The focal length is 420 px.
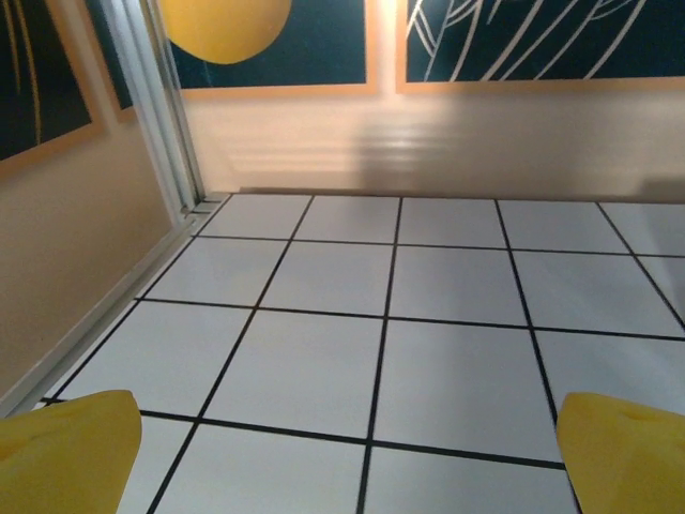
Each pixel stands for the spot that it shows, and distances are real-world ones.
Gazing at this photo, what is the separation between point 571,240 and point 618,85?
0.17 meters

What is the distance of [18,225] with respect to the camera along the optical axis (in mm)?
332

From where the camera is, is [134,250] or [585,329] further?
[134,250]

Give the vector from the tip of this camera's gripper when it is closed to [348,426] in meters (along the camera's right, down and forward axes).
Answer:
(0.003, 0.058, 0.140)

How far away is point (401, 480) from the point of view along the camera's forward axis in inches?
8.16

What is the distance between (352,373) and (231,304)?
0.12 m

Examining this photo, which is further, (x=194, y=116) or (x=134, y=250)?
(x=194, y=116)

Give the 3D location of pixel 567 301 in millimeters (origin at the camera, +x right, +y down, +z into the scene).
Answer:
(167, 31, 309)

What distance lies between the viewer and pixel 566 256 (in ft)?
1.17

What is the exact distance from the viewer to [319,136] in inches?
19.26

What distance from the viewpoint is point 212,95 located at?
48.5 cm

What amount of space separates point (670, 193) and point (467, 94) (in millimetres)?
246

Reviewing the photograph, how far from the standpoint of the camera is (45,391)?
0.27 meters

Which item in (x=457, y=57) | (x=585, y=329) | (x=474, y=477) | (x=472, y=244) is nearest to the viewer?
(x=474, y=477)

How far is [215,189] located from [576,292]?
430 mm

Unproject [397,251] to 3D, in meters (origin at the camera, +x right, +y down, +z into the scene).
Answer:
(0.051, -0.007, 0.379)

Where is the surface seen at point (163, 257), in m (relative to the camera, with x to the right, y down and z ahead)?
(-0.170, -0.002, 0.404)

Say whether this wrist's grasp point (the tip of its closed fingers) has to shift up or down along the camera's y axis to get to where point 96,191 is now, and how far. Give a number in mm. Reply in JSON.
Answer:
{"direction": "up", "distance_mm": 101}

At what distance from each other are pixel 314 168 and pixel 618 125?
0.33 meters

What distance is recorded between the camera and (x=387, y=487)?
0.20 metres

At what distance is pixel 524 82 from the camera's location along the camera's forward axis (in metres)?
0.42

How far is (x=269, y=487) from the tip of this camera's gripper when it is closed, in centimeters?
14.3

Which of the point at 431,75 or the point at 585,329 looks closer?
the point at 585,329

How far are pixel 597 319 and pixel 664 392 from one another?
6.3 centimetres

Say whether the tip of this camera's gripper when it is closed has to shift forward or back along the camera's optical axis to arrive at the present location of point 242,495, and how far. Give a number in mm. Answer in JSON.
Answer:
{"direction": "forward", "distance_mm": 112}

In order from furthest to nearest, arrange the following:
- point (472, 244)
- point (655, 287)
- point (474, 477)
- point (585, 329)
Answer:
point (472, 244) > point (655, 287) > point (585, 329) > point (474, 477)

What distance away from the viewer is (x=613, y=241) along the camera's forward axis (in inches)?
14.60
